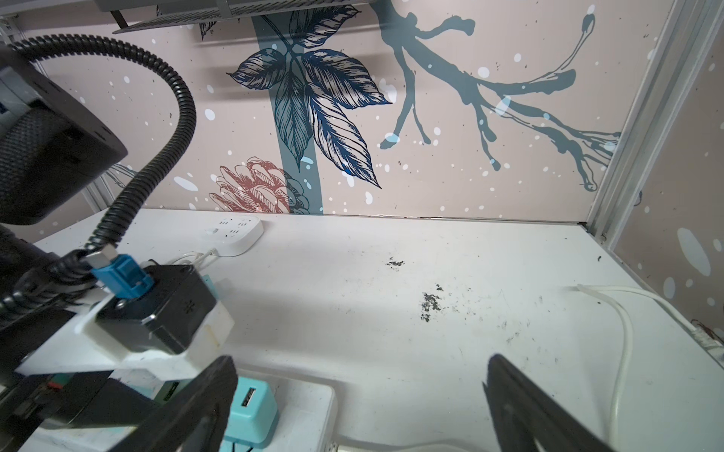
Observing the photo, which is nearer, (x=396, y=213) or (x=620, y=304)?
(x=620, y=304)

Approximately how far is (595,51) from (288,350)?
1.963ft

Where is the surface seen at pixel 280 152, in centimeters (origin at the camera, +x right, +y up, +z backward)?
(-18.2, 14.7, -57.6)

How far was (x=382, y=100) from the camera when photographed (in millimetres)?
489

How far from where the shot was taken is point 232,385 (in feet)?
0.305

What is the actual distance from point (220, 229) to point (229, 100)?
26.4 centimetres

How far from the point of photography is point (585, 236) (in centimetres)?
44.5

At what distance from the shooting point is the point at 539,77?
0.421 metres

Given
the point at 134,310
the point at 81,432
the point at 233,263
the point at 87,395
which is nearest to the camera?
the point at 134,310

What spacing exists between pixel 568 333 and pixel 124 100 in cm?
91.8

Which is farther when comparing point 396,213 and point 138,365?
point 396,213

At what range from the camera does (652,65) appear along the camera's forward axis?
376 millimetres

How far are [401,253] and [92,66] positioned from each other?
30.13 inches

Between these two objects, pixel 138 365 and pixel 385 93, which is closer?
pixel 138 365

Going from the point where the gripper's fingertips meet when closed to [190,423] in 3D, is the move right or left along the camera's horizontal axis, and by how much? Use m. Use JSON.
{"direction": "left", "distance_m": 0.046}

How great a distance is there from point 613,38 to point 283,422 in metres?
0.628

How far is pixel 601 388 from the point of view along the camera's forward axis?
24.5 cm

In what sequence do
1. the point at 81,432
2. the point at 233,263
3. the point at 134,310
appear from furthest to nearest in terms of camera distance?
the point at 233,263 → the point at 81,432 → the point at 134,310

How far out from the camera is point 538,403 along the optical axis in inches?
2.72

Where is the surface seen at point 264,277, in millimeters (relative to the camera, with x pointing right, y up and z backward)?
(-154, -84, -408)

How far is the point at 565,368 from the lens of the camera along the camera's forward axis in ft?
0.861

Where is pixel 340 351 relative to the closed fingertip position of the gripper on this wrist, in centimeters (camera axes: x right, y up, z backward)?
(-2.3, -9.0, -19.9)

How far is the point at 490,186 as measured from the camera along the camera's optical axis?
518 millimetres

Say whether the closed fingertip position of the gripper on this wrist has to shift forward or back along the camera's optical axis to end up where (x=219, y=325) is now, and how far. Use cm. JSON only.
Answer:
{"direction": "forward", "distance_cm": 3.8}

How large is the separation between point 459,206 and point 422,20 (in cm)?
32.9

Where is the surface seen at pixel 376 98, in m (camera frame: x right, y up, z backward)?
(0.031, 0.223, -0.489)

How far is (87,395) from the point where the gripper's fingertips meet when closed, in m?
0.156
